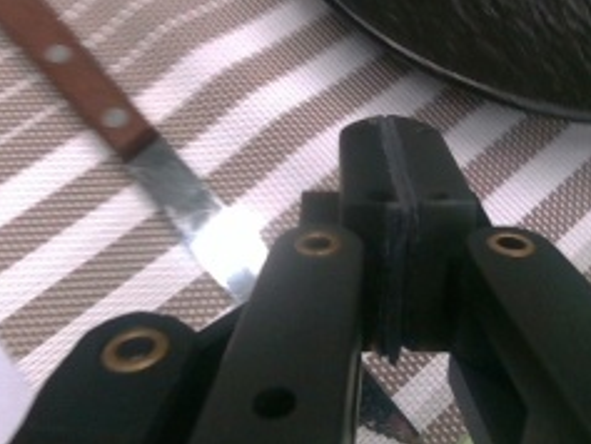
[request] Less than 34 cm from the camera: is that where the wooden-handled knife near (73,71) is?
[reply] Yep.
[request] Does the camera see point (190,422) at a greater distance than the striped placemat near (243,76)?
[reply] Nope.
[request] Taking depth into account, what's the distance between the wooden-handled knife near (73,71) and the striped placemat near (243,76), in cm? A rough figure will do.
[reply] 5
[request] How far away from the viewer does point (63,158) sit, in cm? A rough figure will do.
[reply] 16
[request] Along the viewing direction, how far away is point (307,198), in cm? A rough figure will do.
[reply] 10
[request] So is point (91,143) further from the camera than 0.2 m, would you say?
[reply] Nope.
